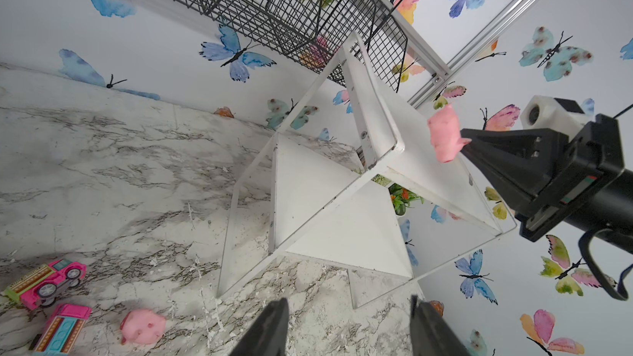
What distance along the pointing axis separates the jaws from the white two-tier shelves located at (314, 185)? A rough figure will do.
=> 30 cm
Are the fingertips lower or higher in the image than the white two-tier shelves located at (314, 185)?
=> lower
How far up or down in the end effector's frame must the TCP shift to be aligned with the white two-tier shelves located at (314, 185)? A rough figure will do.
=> 13 cm down
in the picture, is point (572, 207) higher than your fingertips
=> yes
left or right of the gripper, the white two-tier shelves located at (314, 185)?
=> left
